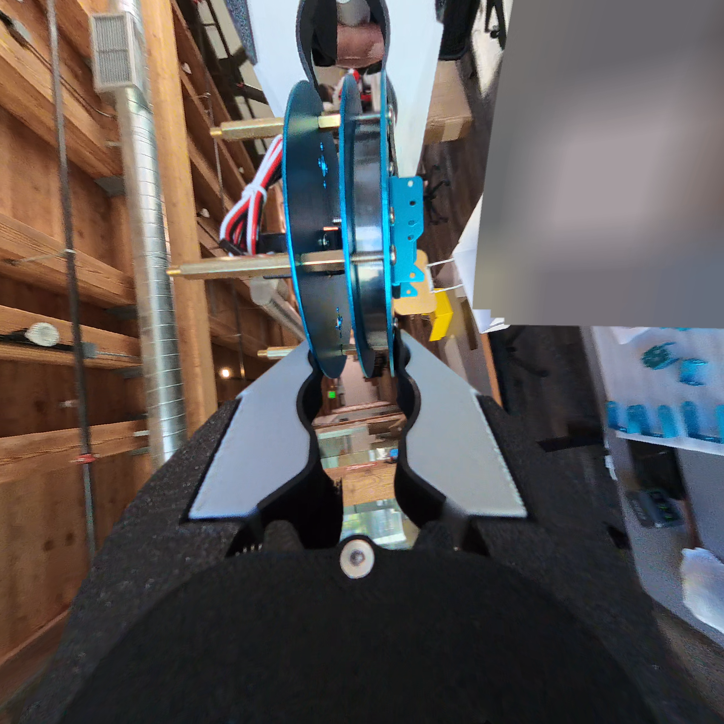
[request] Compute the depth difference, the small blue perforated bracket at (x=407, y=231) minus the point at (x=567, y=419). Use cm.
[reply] Approx. -197 centimeters
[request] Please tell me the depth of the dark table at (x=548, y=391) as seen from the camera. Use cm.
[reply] Approx. 222 centimeters
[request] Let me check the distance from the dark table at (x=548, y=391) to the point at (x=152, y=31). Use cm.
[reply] Approx. 504 centimeters
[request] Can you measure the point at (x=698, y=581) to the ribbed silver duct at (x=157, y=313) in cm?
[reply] Approx. 300 centimeters
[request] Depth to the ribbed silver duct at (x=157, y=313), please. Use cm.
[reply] Approx. 240 centimeters
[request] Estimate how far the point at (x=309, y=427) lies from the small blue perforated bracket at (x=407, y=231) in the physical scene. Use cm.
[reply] Approx. 8 centimeters
